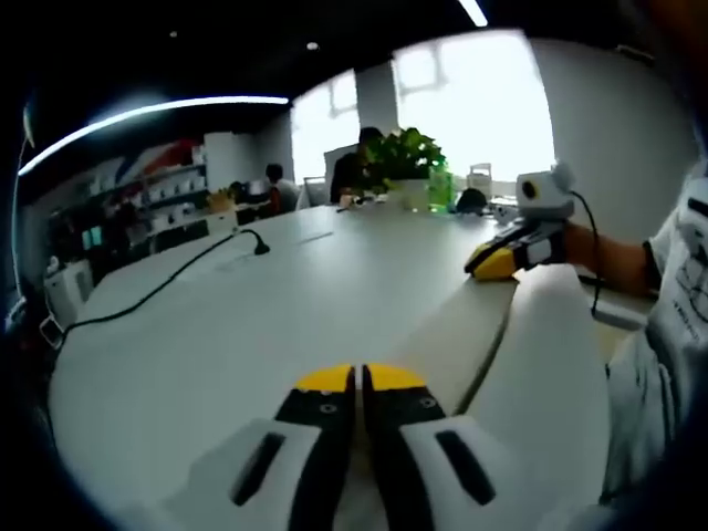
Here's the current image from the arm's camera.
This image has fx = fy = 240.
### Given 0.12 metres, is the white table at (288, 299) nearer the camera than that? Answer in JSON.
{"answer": false}

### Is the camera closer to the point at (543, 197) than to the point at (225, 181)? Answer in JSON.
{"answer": true}

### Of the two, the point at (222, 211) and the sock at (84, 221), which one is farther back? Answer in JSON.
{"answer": null}

